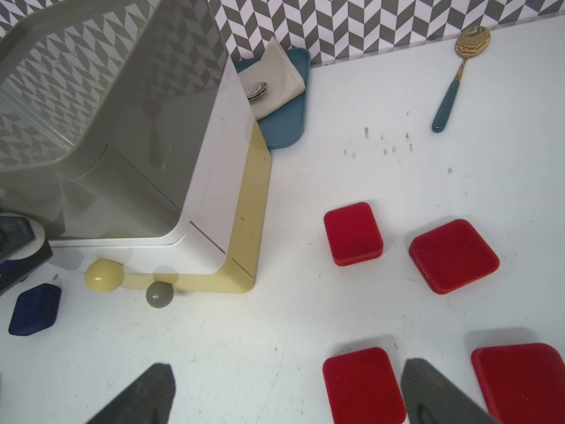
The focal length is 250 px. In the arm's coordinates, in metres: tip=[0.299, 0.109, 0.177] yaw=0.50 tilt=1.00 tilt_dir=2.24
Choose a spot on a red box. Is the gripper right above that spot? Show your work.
Red box: at (351, 225)
Where the gripper would land: (318, 376)
Gap right in the picture ≈ 0.049 m
Gap up in the picture ≈ 0.136 m
Picture right, in the arm's axes = (cos(yaw), sin(yaw)) = (cos(0.50), sin(0.50)) = (0.878, 0.479)
Picture up, in the arm's axes = (-sin(yaw), cos(yaw)) = (-0.479, 0.878)
Move = gap right × picture right + gap up × picture up = 0.049 × (0.878, 0.479) + 0.136 × (-0.479, 0.878) = (-0.022, 0.143) m
Goal = tip + move = (0.299, 0.109) + (-0.022, 0.143) = (0.277, 0.252) m
Distance to move = √((-0.022)² + 0.143²) = 0.145 m
Lined up (within 0.02 m)? 0.145 ≥ 0.02, so no
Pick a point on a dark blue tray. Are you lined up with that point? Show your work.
Dark blue tray: at (281, 126)
Where the gripper would land: (318, 376)
Gap right in the picture ≈ -0.030 m
Gap up in the picture ≈ 0.323 m
Picture right, in the arm's axes = (cos(yaw), sin(yaw)) = (cos(0.50), sin(0.50)) = (0.878, 0.479)
Picture up, in the arm's axes = (-sin(yaw), cos(yaw)) = (-0.479, 0.878)
Move = gap right × picture right + gap up × picture up = -0.030 × (0.878, 0.479) + 0.323 × (-0.479, 0.878) = (-0.181, 0.269) m
Goal = tip + move = (0.299, 0.109) + (-0.181, 0.269) = (0.118, 0.378) m
Distance to move = √((-0.181)² + 0.269²) = 0.324 m
Lined up (within 0.02 m)? 0.324 ≥ 0.02, so no
